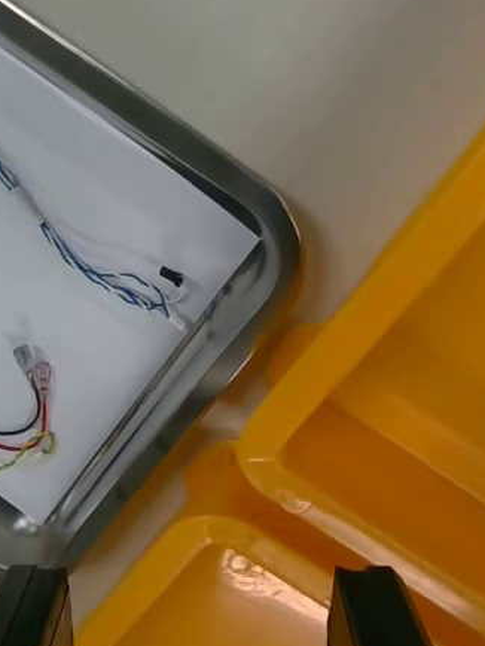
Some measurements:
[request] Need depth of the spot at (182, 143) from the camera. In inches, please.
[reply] 9.1 inches.
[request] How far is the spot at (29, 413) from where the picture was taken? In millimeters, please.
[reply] 301 millimeters.
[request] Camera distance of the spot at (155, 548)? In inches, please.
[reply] 9.5 inches.
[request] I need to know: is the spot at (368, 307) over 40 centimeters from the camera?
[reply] No.
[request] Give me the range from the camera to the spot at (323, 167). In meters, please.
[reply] 0.241 meters.
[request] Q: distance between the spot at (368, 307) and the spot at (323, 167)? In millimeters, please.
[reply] 75 millimeters.
